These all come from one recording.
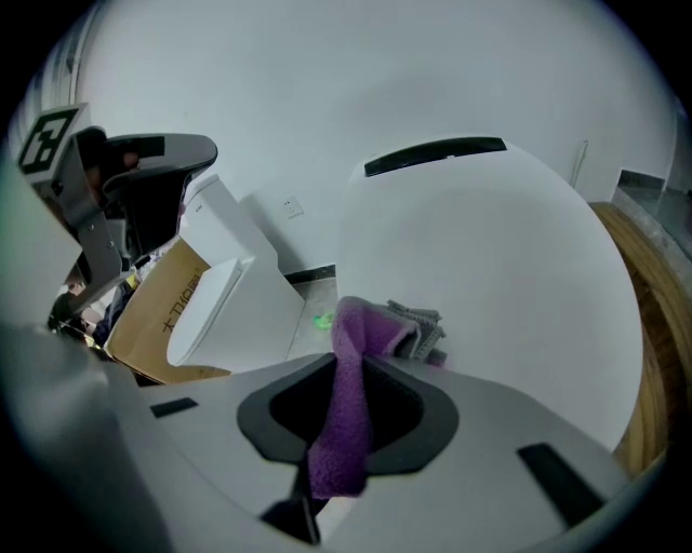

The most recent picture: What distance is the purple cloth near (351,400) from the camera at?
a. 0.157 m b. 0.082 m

b

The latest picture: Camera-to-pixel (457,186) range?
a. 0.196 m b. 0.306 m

a

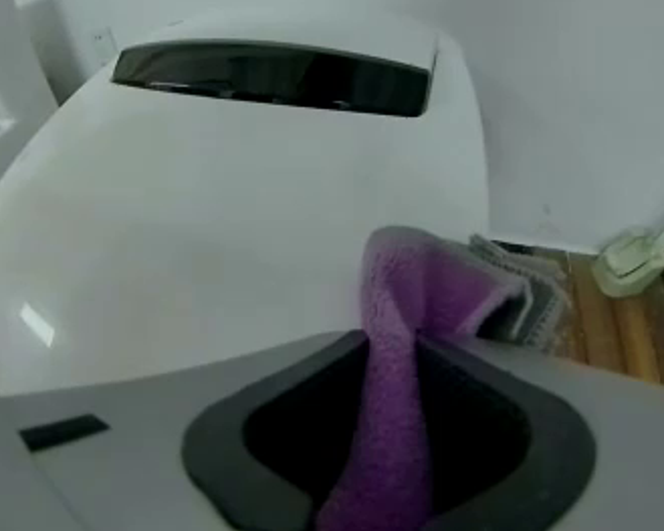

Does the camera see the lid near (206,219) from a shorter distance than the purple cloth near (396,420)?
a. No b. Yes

a

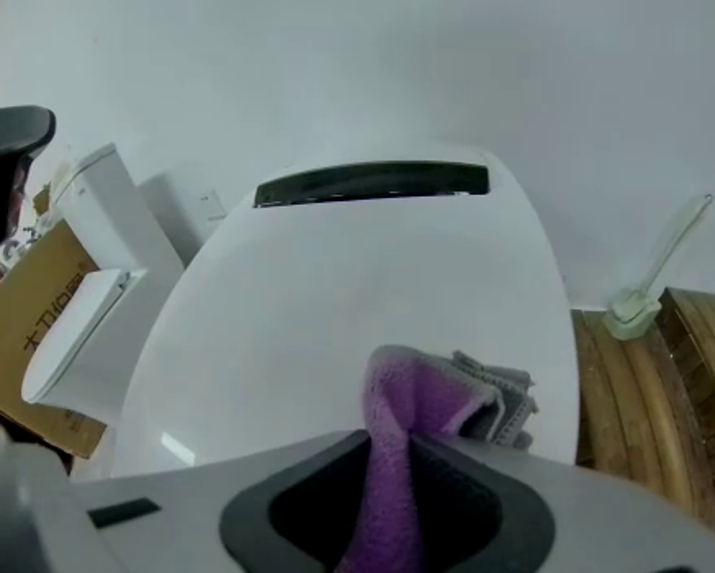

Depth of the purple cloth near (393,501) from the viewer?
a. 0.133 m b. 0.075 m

b

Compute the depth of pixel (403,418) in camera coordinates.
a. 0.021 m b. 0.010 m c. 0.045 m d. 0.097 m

d

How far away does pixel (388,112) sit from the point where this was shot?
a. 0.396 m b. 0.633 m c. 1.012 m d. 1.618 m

a

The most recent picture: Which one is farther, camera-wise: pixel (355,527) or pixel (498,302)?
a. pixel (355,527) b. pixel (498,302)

b

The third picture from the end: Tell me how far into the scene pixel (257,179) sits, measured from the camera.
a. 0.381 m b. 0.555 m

b

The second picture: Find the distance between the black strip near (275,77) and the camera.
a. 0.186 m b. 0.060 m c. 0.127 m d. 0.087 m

a

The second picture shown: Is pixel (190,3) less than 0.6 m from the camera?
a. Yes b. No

a

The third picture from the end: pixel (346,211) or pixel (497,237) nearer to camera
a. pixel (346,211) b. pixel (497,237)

b

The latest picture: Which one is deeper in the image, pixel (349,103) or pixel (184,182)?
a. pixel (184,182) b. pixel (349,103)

a

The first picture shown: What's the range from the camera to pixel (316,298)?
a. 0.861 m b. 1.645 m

a

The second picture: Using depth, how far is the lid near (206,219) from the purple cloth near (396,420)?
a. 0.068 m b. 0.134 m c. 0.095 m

b

